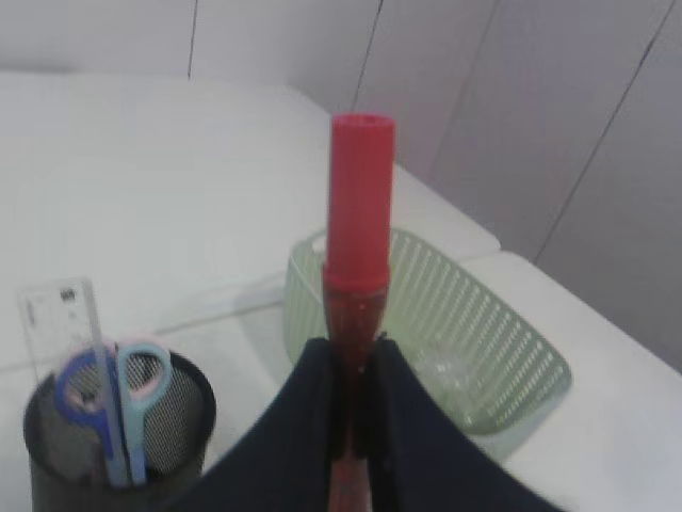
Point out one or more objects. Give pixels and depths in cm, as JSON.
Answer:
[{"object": "red glue pen", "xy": [356, 266], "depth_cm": 10.0}, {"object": "blue scissors", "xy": [134, 420], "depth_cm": 25.3}]

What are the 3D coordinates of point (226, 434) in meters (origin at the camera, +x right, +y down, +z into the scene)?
(-0.080, 0.137, 0.368)

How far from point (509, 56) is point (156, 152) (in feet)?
2.943

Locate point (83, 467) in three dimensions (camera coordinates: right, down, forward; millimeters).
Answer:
(-113, 100, 232)

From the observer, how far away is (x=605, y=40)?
1065mm

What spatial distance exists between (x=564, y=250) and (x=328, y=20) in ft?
2.367

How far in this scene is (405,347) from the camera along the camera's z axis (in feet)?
1.620

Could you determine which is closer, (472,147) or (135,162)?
(135,162)

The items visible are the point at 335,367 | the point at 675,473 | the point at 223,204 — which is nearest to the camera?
the point at 335,367

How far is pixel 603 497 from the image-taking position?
1.356 ft

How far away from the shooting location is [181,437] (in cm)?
26.6

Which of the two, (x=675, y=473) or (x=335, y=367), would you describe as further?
(x=675, y=473)

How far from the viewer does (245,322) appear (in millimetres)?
467

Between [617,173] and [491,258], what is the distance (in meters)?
0.569

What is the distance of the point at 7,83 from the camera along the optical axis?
73.2cm

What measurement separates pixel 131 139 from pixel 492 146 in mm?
892

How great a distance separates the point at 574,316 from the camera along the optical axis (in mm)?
632

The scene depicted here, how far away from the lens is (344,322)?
104mm
